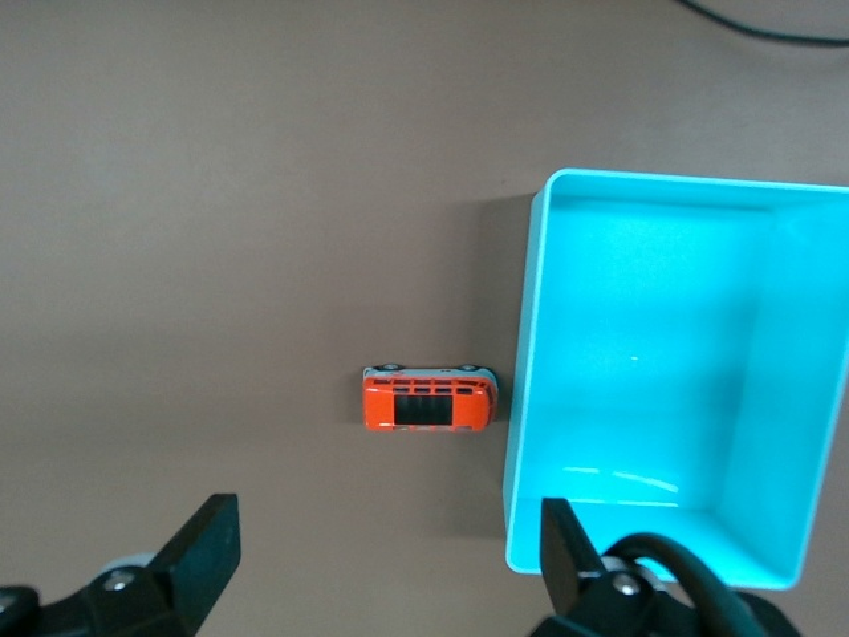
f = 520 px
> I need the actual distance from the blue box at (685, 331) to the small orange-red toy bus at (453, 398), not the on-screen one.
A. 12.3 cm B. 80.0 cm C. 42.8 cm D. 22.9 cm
D. 22.9 cm
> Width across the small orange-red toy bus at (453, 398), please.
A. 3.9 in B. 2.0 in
B. 2.0 in
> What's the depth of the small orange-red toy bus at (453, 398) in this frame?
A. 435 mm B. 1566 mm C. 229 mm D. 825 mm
A. 435 mm
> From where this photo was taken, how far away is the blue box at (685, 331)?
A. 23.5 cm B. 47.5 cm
B. 47.5 cm
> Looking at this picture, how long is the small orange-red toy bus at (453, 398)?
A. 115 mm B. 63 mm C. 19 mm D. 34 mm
A. 115 mm
